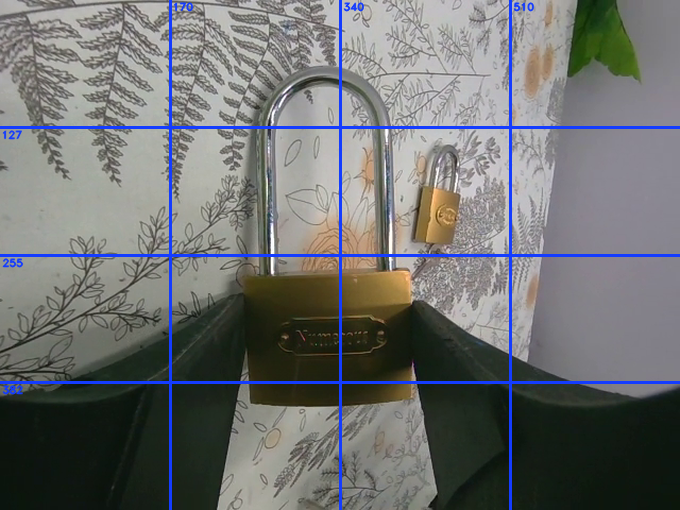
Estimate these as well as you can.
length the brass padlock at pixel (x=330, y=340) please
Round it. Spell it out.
eleven centimetres
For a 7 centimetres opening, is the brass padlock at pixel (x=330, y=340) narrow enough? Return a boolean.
true
